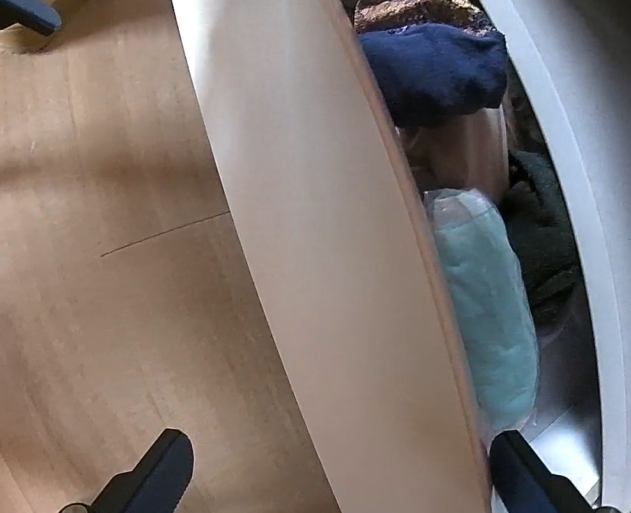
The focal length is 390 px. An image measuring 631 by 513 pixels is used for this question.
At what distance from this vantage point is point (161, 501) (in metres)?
0.078

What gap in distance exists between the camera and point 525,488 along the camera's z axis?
2.77 inches

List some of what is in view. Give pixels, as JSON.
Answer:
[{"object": "navy knit", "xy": [437, 66]}, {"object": "dark green knit", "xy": [542, 232]}, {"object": "brown lace-patterned cloth", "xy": [414, 9]}]

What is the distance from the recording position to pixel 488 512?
86 mm

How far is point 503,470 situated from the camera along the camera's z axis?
8.2 centimetres

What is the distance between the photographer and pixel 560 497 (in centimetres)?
6.1
